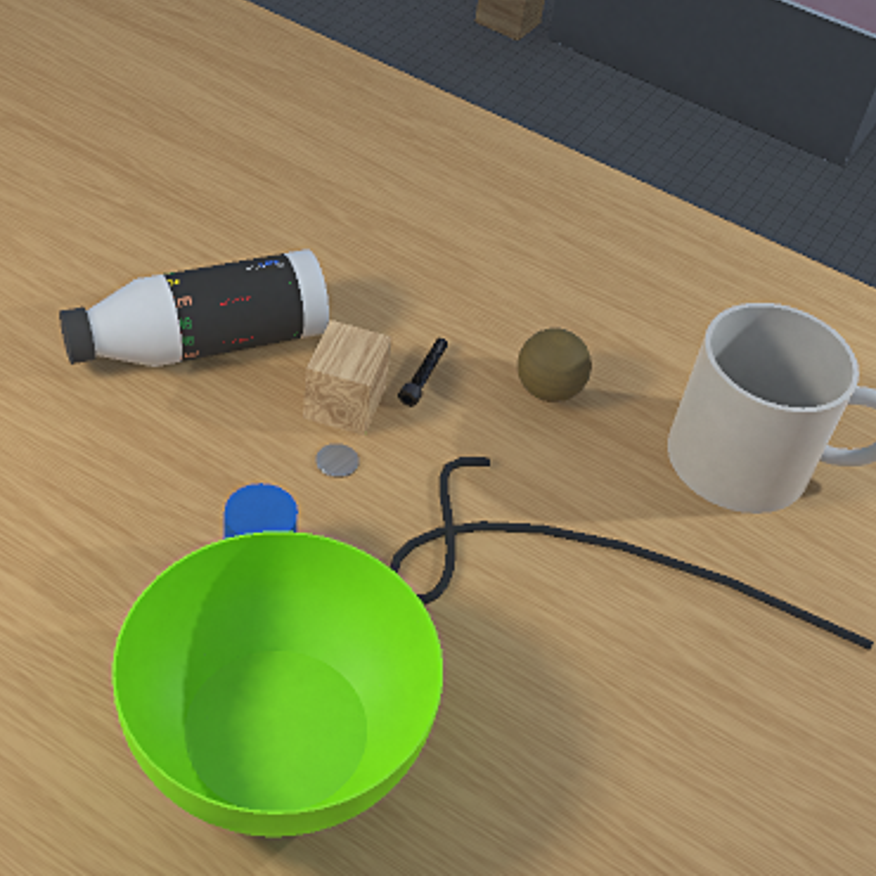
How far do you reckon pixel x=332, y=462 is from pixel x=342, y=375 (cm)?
5

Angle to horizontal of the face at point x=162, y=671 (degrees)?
52

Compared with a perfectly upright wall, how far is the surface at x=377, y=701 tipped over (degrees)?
49

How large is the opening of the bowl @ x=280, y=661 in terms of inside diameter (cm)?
14

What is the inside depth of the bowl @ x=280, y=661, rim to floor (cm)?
6

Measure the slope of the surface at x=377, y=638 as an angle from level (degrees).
57

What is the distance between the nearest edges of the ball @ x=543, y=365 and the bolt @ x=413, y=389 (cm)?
5

